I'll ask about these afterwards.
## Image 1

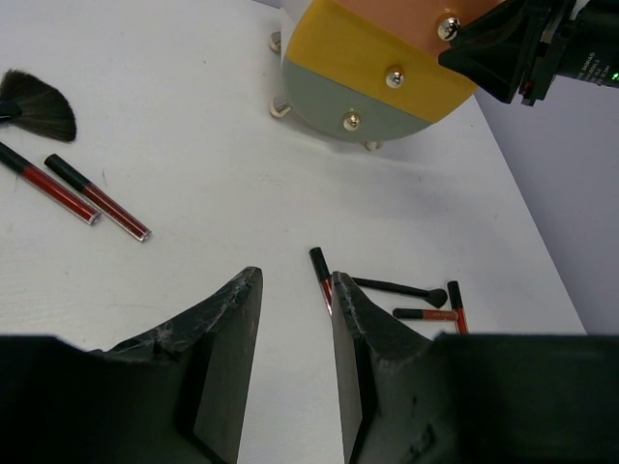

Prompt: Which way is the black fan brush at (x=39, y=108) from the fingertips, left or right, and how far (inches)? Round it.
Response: left by 9 inches

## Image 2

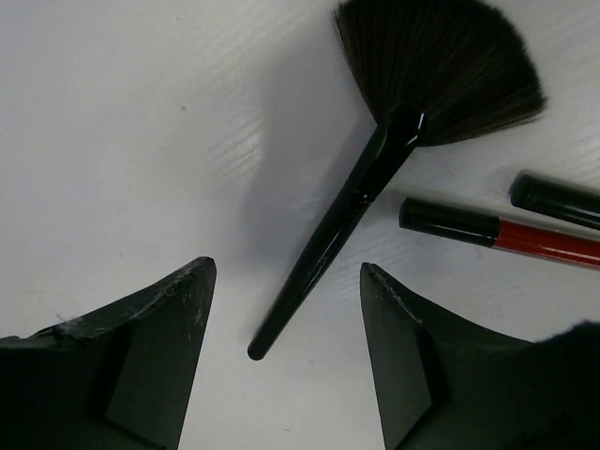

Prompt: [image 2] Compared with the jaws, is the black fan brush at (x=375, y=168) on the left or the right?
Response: right

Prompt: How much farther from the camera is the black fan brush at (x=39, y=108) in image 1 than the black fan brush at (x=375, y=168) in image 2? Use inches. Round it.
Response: 7 inches

